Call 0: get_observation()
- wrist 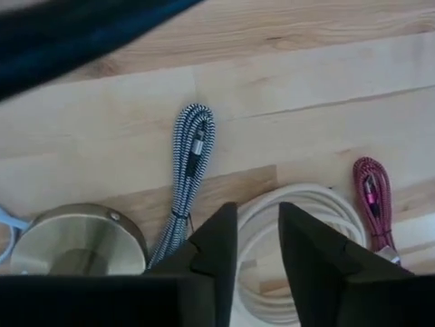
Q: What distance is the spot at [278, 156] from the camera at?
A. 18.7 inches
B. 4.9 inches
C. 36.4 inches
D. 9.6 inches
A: D. 9.6 inches
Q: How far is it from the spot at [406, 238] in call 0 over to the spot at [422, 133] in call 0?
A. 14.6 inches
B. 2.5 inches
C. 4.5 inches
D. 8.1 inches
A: C. 4.5 inches
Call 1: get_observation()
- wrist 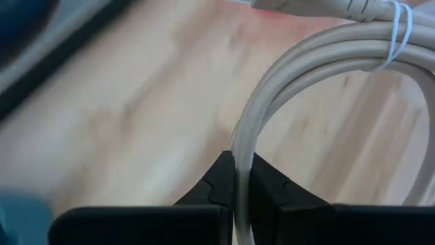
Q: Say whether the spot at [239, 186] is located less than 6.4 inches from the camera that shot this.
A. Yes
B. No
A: A. Yes
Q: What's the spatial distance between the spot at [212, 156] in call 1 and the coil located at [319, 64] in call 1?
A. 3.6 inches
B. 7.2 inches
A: B. 7.2 inches
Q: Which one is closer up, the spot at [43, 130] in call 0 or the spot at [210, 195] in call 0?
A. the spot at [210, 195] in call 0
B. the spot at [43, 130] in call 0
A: B. the spot at [43, 130] in call 0
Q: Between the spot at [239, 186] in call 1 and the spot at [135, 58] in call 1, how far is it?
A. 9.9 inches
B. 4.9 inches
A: A. 9.9 inches
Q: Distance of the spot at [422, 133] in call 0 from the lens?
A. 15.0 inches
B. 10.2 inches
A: B. 10.2 inches
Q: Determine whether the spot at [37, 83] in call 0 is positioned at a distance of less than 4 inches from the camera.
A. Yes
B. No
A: B. No
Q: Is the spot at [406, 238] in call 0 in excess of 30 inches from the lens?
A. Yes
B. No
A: B. No
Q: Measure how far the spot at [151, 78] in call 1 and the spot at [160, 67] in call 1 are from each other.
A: 0.7 inches
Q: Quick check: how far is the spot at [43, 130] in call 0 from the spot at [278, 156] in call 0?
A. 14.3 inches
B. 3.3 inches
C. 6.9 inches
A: C. 6.9 inches
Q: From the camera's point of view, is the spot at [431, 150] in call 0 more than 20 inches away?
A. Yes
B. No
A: B. No
